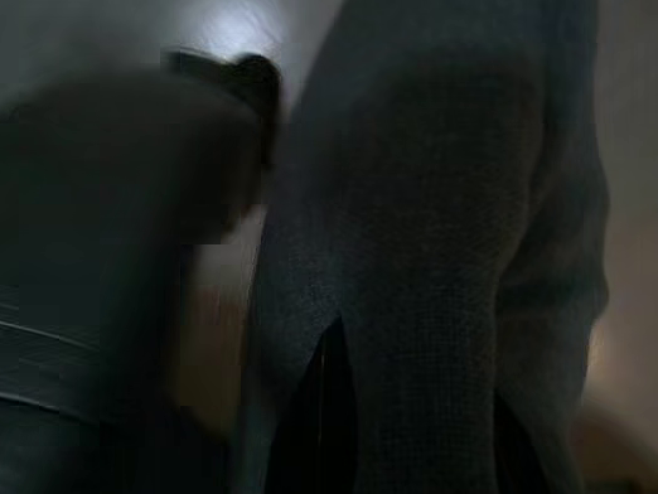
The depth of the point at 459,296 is 7.4 cm.
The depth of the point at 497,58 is 10.4 cm.
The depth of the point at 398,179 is 9.0 cm.
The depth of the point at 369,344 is 7.7 cm.
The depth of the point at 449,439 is 6.6 cm.
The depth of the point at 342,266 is 9.3 cm.
